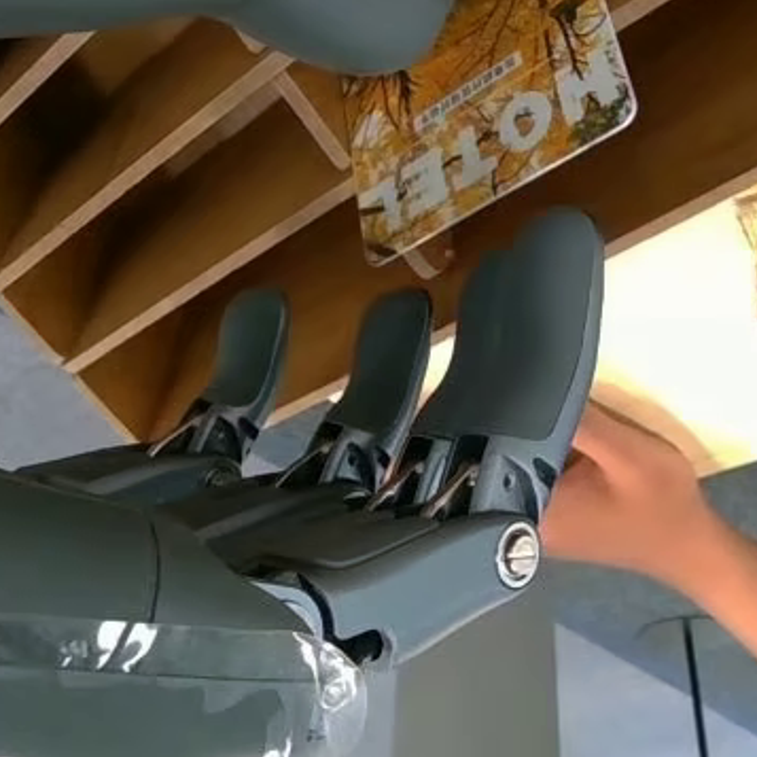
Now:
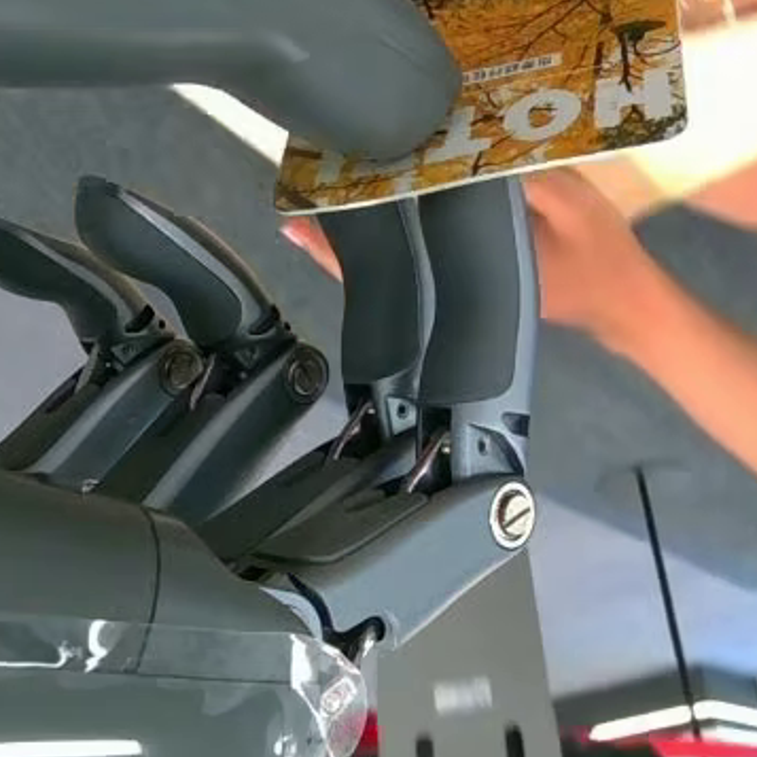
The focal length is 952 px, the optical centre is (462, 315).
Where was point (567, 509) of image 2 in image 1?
[605, 651]
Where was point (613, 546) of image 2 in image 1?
[651, 694]
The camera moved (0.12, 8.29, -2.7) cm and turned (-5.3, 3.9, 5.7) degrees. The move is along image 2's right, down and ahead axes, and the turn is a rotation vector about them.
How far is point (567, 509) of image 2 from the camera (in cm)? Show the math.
Match in image 1: (605, 651)
Lens distortion: small
Without the rotation = (605, 651) rotated by (5.3, -3.9, -5.7) degrees = (564, 541)
Shift in y = 541 − 509 = 32 px
Pixels from centre = 541 − 315 = 226 px
Depth = (focal length × move down − pixels from centre × move ahead) / shift = (952 × 8.29 − 226 × (-2.7)) / 32 = (7892.08 − (-610.2)) / 32 = 8502.28 / 32 = 265.7 cm
